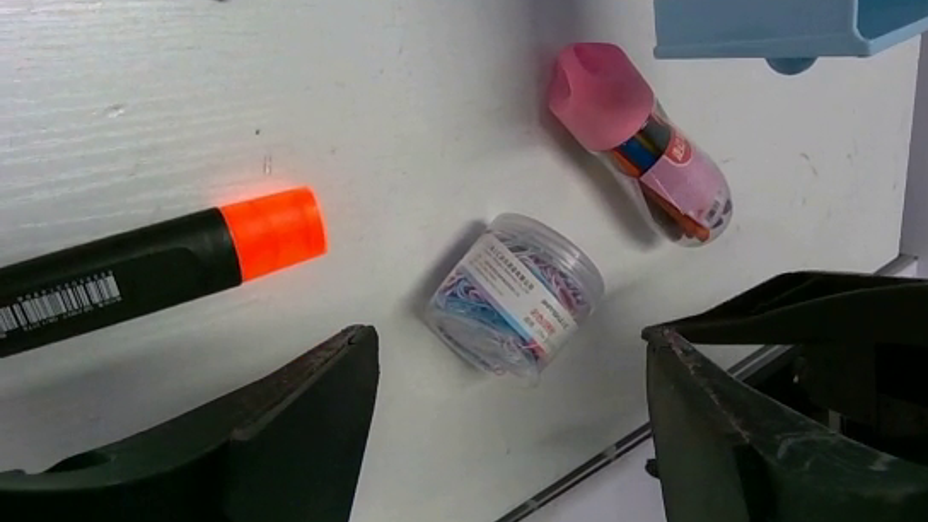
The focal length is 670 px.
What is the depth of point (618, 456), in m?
0.416
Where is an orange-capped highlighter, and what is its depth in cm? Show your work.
Location: (96, 285)
Edges: (144, 228), (167, 306)
Size in pixels = √((167 - 144)² + (306 - 228)²) = 81 px
Physical size ≈ 2.5 cm
Distance = focal length · physical size / size in pixels = 670 · 2.5 / 81 = 20.7 cm
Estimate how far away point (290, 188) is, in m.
0.243
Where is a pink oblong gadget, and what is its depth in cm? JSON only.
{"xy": [604, 103], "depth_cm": 30.0}
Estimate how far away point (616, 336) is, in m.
0.395
